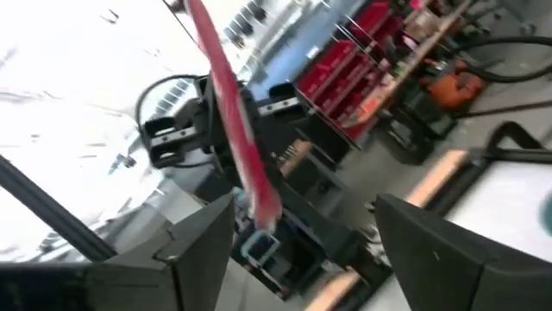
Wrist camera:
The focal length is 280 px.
Along the depth axis, point (327, 110) lies beyond point (40, 109) by 1.64 m.
Point (313, 259) and point (375, 79) sit about 2.10 m from each other.
In this image, the depth of point (313, 259) is roughly 2.79 m.
Relative to the camera, point (486, 37) sits at a depth of 2.83 m.
Point (441, 53) is at a depth of 2.89 m.
Point (375, 79) appears at a camera distance of 3.20 m.
